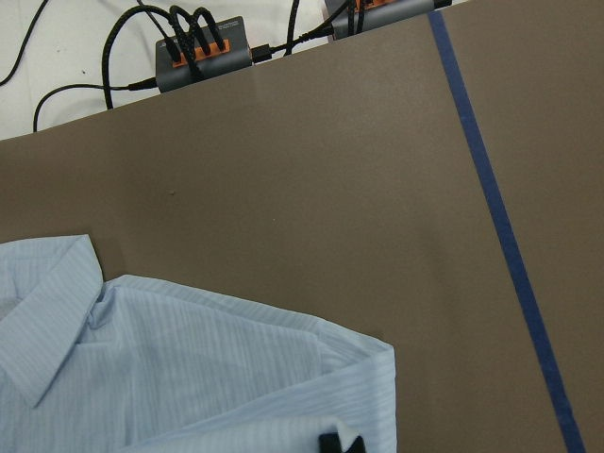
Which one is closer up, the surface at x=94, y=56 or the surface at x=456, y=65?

The surface at x=456, y=65.

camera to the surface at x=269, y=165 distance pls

31.4 cm.

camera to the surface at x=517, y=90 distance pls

30.1 cm.

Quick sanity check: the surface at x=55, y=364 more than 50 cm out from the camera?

No.

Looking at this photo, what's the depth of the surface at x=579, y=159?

28.8 cm.

